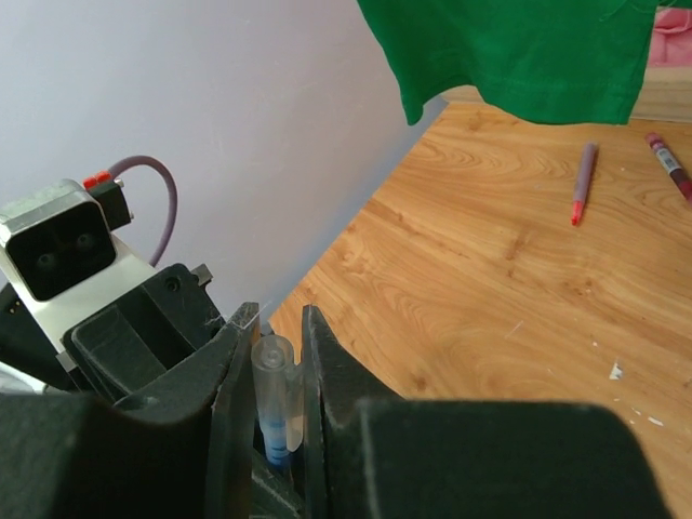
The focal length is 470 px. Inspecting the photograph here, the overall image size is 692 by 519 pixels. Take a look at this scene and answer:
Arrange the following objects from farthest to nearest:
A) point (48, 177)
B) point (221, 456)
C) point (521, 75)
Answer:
point (48, 177) > point (521, 75) > point (221, 456)

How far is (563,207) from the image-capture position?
1.584 ft

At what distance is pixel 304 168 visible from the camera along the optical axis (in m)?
0.750

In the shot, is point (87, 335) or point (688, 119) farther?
point (688, 119)

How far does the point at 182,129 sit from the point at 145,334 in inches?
21.33

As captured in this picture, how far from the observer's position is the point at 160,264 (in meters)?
0.712

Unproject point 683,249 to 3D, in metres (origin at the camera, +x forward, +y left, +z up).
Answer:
(0.379, -0.256, 0.008)

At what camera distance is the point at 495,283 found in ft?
1.590

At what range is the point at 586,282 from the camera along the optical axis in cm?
41.8

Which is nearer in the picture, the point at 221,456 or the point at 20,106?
the point at 221,456

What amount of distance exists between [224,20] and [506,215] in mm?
464

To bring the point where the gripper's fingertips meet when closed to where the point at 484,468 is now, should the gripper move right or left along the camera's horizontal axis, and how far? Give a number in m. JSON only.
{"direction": "right", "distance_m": 0.030}

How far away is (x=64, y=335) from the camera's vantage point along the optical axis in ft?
0.601

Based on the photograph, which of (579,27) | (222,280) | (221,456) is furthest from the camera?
(222,280)

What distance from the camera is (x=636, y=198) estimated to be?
17.04 inches

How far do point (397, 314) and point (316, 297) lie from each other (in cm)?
18.1

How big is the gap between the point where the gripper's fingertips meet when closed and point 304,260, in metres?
0.655

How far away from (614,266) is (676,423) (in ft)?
0.445

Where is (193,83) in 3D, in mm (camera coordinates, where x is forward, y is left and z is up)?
(647, 220, 253)

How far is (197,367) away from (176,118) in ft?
2.115

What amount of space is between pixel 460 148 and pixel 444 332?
0.988 feet

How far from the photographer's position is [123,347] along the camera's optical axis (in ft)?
0.603

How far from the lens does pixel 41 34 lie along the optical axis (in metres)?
0.556

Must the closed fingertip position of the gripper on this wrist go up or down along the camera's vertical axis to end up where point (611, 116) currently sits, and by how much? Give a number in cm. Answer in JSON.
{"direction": "up", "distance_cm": 9.6}

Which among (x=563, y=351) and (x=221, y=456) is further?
(x=563, y=351)

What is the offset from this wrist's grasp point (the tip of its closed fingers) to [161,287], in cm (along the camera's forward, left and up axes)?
(5.4, 6.2, 0.6)

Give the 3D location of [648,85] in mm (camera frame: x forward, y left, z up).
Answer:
(439, -268, 155)
